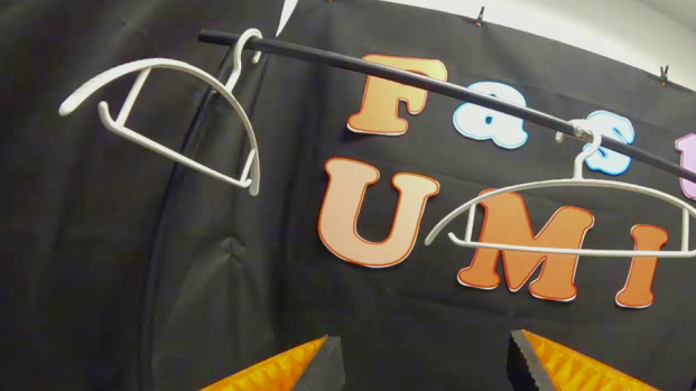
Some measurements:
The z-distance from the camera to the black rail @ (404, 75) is 38.2 cm.
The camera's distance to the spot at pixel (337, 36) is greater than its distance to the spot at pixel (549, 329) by 32.4 cm.
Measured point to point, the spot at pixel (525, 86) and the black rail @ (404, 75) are 80.8 cm apart.
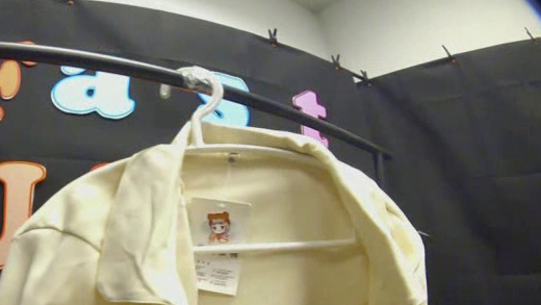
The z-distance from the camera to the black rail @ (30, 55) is 20.7 cm.
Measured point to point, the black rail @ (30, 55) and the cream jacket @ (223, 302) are 28.0 cm apart.
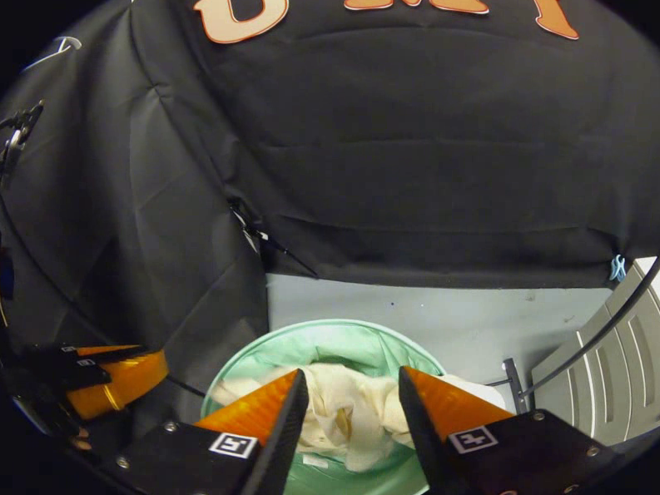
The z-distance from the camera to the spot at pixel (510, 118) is 51.5 cm.
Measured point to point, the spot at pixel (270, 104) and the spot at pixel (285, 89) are 7.2 cm apart.
